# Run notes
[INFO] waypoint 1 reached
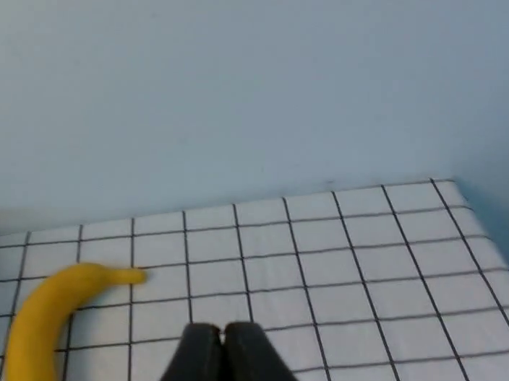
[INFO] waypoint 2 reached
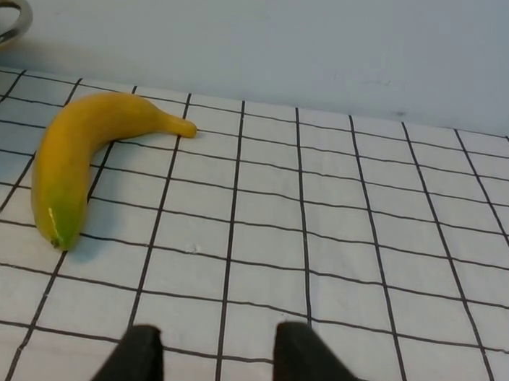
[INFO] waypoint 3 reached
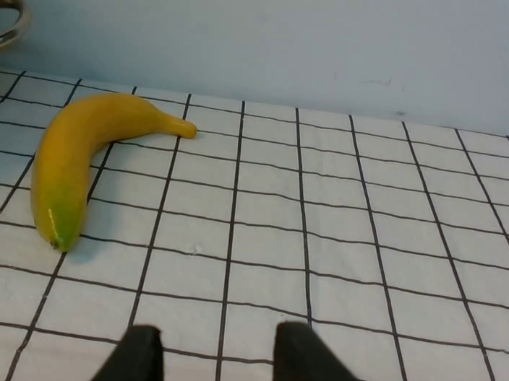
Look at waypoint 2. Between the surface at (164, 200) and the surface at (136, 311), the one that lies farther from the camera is the surface at (164, 200).
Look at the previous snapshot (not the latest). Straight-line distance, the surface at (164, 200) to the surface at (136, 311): eleven centimetres.
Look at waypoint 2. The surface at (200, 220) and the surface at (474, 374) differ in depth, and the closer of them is the surface at (474, 374).
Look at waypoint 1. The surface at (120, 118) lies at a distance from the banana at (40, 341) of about nineteen centimetres.
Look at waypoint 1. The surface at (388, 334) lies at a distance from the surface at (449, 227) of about thirteen centimetres.
